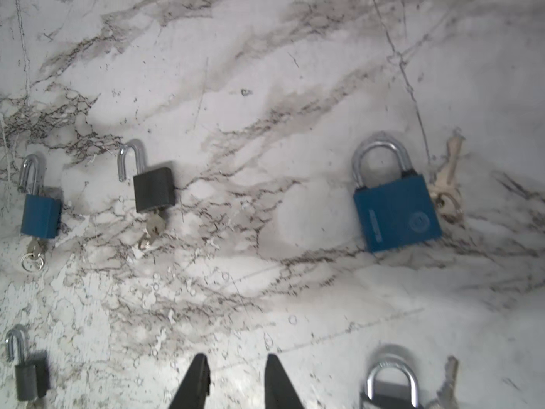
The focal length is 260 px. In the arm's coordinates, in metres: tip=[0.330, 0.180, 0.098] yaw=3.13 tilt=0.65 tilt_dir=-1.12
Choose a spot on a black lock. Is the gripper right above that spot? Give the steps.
Black lock: at (154, 182)
Going straight down, the gripper lands at: (276, 315)
Gap right in the image ≈ -0.090 m
Gap up in the image ≈ 0.090 m
Image right, in the arm's axes = (cos(yaw), sin(yaw)) = (cos(3.13), sin(3.13)) = (-1.000, 0.012)
Image up, in the arm's axes = (-sin(yaw), cos(yaw)) = (-0.012, -1.000)
Move = gap right * image right + gap up * image up = -0.090 * (-1.000, 0.012) + 0.090 * (-0.012, -1.000) = (0.089, -0.091) m
Goal = tip + move = (0.330, 0.180) + (0.089, -0.091) = (0.419, 0.089) m
Length of the move = sqrt(0.089^2 + (-0.091)^2) = 0.127 m
Lined up (within 0.02 m)? 0.127 >= 0.02, so no
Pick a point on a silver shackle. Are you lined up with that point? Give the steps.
Silver shackle: at (381, 140)
Going straight down, the gripper lands at: (276, 315)
Gap right in the image ≈ 0.068 m
Gap up in the image ≈ 0.103 m
Image right, in the arm's axes = (cos(yaw), sin(yaw)) = (cos(3.13), sin(3.13)) = (-1.000, 0.012)
Image up, in the arm's axes = (-sin(yaw), cos(yaw)) = (-0.012, -1.000)
Move = gap right * image right + gap up * image up = 0.068 * (-1.000, 0.012) + 0.103 * (-0.012, -1.000) = (-0.069, -0.102) m
Goal = tip + move = (0.330, 0.180) + (-0.069, -0.102) = (0.261, 0.078) m
Length of the move = sqrt((-0.069)^2 + (-0.102)^2) = 0.123 m
Lined up (within 0.02 m)? 0.123 >= 0.02, so no
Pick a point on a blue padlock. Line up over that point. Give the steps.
Blue padlock: at (41, 213)
Going straight down, the gripper lands at: (276, 315)
Gap right in the image ≈ -0.208 m
Gap up in the image ≈ 0.073 m
Image right, in the arm's axes = (cos(yaw), sin(yaw)) = (cos(3.13), sin(3.13)) = (-1.000, 0.012)
Image up, in the arm's axes = (-sin(yaw), cos(yaw)) = (-0.012, -1.000)
Move = gap right * image right + gap up * image up = -0.208 * (-1.000, 0.012) + 0.073 * (-0.012, -1.000) = (0.207, -0.075) m
Goal = tip + move = (0.330, 0.180) + (0.207, -0.075) = (0.537, 0.105) m
Length of the move = sqrt(0.207^2 + (-0.075)^2) = 0.220 m
Lined up to begin with (within 0.02 m)? 0.220 >= 0.02, so no
